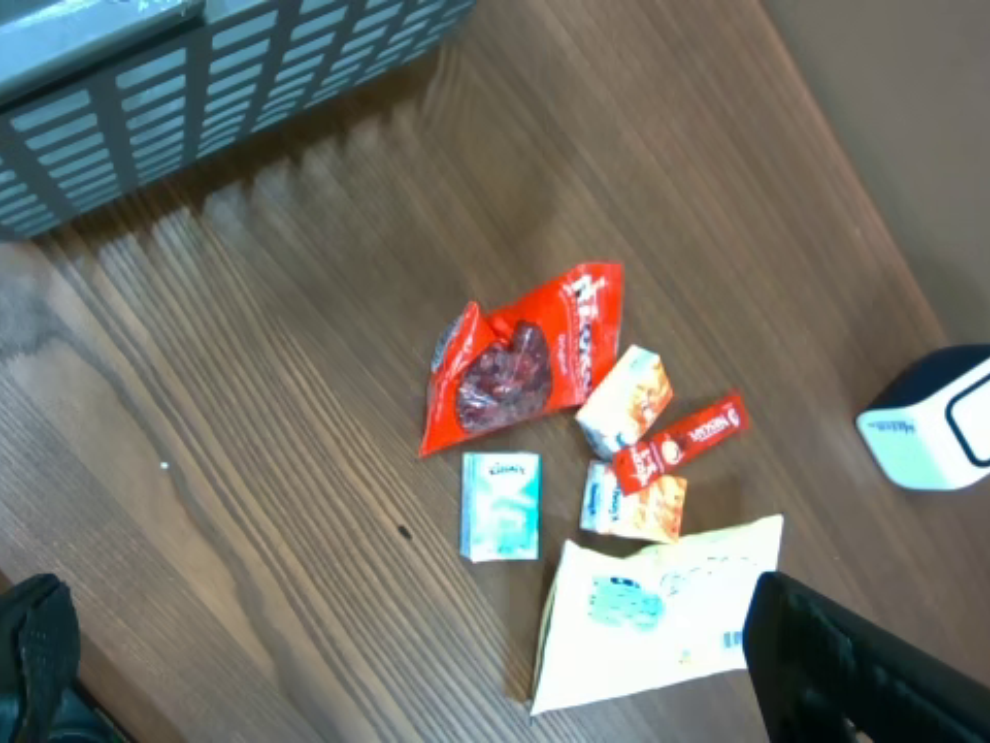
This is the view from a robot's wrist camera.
After flipping this image so top swaps with bottom, is the red packet located at [650, 457] on the left or right?
(A) left (B) right
B
A person stands in front of the camera, facing it. Which of their hands, right or left, is farther from the red packet located at [650, 457]?
(A) right (B) left
A
